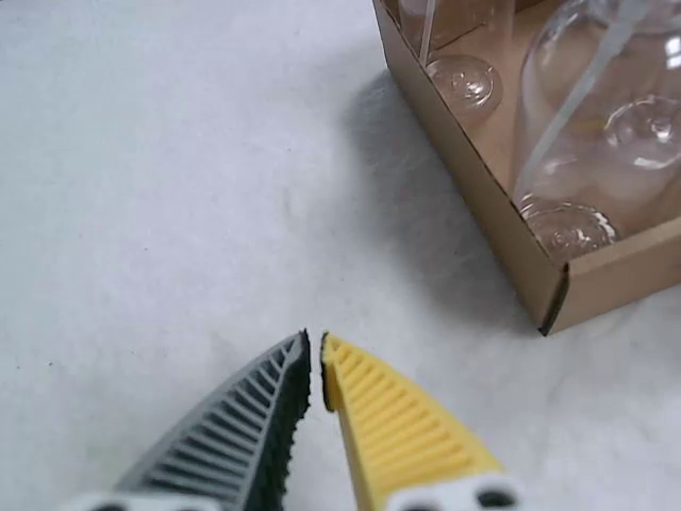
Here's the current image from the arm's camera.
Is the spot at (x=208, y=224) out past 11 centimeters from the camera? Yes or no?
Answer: yes
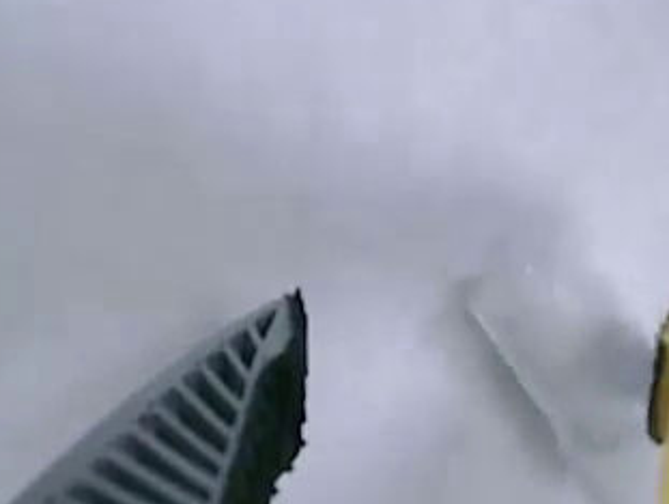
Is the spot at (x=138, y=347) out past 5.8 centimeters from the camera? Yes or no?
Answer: yes
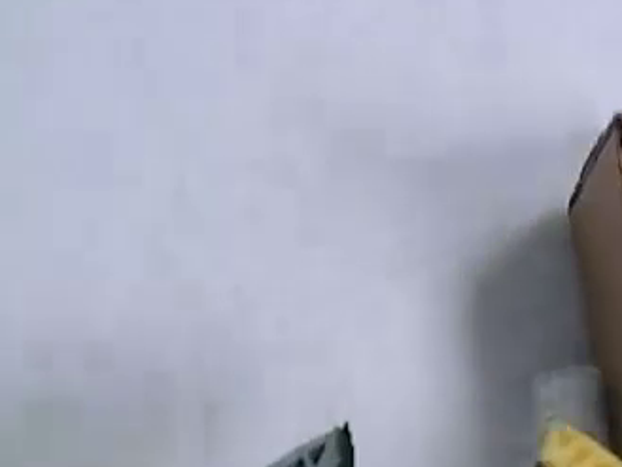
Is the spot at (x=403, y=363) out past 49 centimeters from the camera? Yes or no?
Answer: no
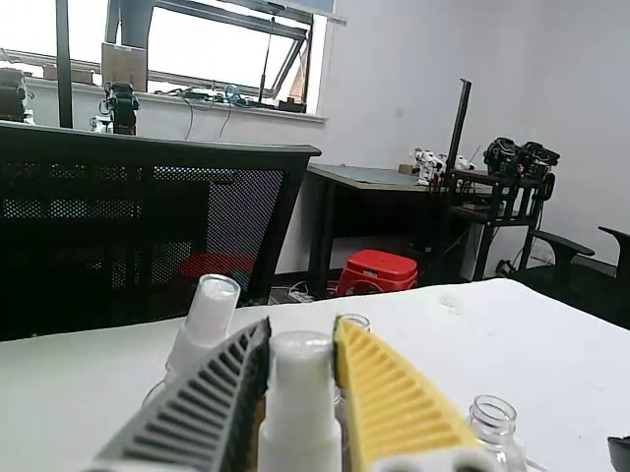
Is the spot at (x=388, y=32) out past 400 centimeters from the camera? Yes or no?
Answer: no
